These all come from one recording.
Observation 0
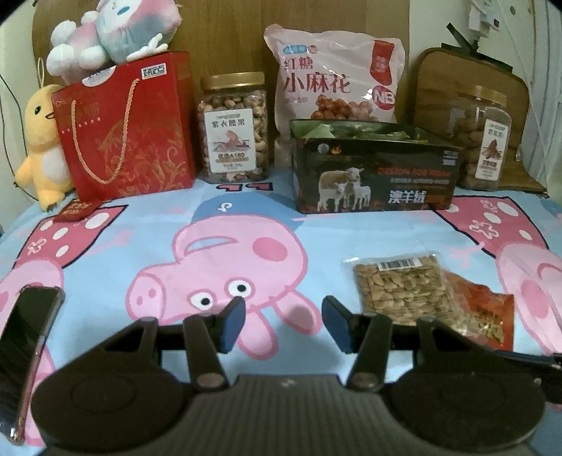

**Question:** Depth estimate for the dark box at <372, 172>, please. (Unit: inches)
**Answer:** 10.0 inches.

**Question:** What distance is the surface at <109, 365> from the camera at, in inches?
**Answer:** 2.2 inches.

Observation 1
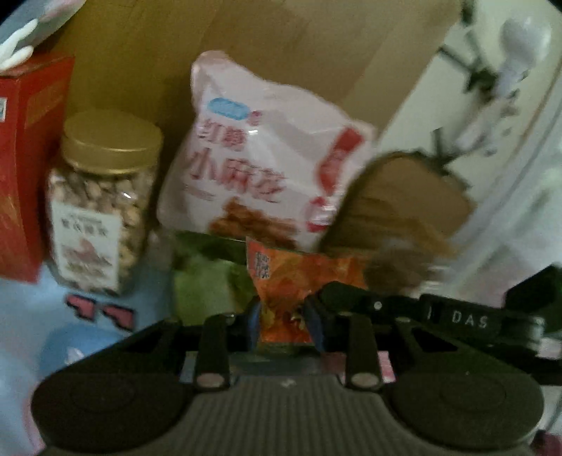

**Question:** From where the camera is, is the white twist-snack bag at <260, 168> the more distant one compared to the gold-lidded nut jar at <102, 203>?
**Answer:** Yes.

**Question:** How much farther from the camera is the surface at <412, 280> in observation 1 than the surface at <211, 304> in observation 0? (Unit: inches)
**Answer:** 4.7 inches.

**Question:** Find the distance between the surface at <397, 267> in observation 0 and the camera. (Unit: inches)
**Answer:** 7.8 inches.

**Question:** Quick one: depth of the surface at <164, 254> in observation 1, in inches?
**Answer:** 10.1 inches.

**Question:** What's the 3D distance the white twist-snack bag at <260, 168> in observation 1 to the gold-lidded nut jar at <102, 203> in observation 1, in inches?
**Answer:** 5.6 inches.

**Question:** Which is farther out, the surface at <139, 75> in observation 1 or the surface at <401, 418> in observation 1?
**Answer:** The surface at <139, 75> in observation 1.

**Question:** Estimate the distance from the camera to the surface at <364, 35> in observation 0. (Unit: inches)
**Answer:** 12.4 inches.

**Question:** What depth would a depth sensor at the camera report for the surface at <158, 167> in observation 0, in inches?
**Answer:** 12.5 inches.

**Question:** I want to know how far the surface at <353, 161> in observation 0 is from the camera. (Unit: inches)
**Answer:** 9.7 inches.

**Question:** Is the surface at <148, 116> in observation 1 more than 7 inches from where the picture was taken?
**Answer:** Yes.

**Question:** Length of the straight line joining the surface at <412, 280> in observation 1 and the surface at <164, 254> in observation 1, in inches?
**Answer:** 11.6 inches.

